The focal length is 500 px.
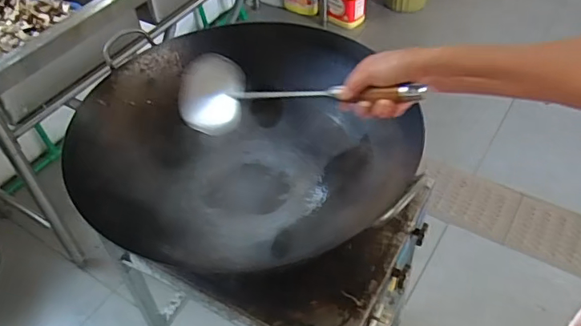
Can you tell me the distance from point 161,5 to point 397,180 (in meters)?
1.02

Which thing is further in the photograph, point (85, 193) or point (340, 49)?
point (340, 49)

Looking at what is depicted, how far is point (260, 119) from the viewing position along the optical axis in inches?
41.12

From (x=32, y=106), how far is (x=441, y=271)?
4.267 ft

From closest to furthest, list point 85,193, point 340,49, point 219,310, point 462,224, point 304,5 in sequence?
point 85,193, point 219,310, point 340,49, point 462,224, point 304,5

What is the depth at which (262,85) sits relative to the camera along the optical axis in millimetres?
1030

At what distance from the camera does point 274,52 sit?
1.03m

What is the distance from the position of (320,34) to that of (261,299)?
0.53 meters

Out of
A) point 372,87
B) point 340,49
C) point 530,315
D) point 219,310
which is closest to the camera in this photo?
point 372,87

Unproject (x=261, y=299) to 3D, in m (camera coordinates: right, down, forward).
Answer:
(-0.048, 0.227, 0.830)

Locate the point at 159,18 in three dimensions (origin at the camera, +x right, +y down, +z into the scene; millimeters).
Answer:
(-400, -444, 1516)

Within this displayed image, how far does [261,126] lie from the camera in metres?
1.04

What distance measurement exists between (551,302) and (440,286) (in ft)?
1.08

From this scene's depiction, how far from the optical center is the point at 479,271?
1.63 metres

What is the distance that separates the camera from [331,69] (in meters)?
0.99

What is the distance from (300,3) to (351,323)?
7.190 feet

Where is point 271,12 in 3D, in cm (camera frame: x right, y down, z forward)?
(-10.9, -84.3, 279.6)

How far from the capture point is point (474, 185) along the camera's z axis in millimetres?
1851

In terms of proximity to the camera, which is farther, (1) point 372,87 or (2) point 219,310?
(2) point 219,310

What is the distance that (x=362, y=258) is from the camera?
881 millimetres

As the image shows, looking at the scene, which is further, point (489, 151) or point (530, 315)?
point (489, 151)

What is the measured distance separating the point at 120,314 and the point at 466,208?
4.002ft

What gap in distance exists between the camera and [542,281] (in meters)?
1.60
